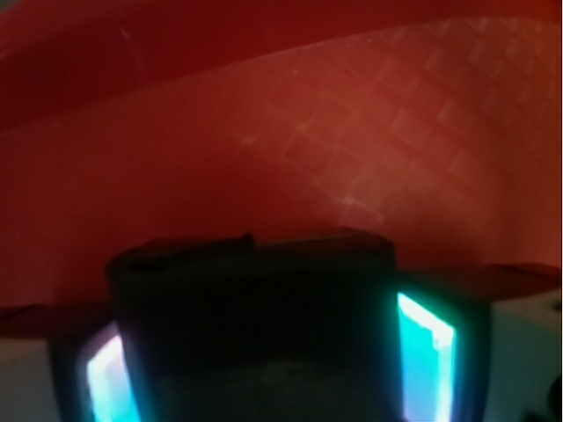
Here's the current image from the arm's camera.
The depth at the point at (83, 145) is 3.0 inches.
